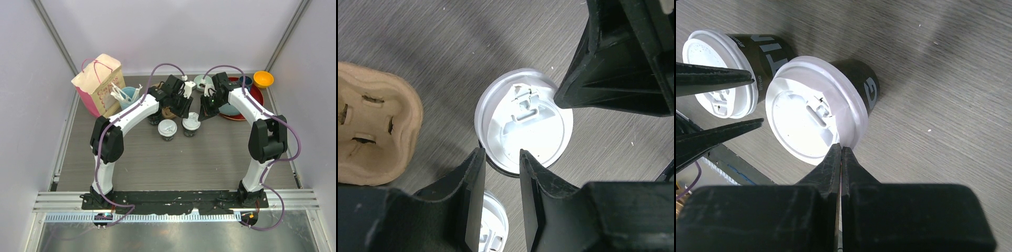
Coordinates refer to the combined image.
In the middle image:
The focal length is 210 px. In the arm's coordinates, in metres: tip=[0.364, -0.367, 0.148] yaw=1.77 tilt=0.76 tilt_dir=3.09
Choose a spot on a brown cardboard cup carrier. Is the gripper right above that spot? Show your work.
Brown cardboard cup carrier: pixel (370, 131)
Spot straight below the gripper: (497, 147)
Offset right in the image ≈ -0.122 m
Offset up in the image ≈ 0.003 m
Image right, in the arm's axes = (cos(yaw), sin(yaw)) = (cos(1.77), sin(1.77)) = (-0.198, 0.980)
Image up, in the arm's axes = (-sin(yaw), cos(yaw)) = (-0.980, -0.198)
Move = offset right × image right + offset up × image up = -0.122 × (-0.198, 0.980) + 0.003 × (-0.980, -0.198) = (0.021, -0.120) m
Goal = tip + move = (0.364, -0.367) + (0.021, -0.120) = (0.385, -0.487) m
Length of the move = √(0.021² + (-0.120)²) = 0.122 m
Lined up (within 0.02 m)? 0.122 ≥ 0.02, so no
